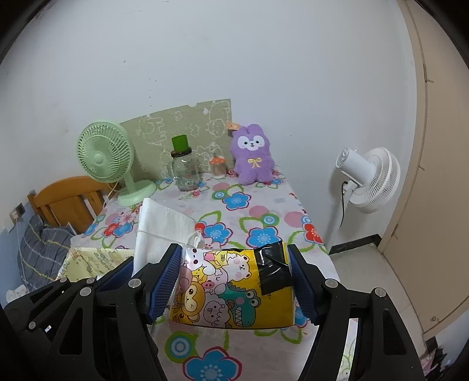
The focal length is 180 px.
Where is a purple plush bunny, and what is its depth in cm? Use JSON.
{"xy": [249, 146], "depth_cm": 58.5}
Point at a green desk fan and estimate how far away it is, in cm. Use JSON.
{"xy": [105, 150], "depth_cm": 42.6}
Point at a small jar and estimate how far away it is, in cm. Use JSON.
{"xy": [217, 163], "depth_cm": 62.5}
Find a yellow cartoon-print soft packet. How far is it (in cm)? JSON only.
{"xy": [222, 289], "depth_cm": 9.5}
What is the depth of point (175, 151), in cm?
55.6
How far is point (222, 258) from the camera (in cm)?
10.7
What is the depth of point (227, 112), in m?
0.61
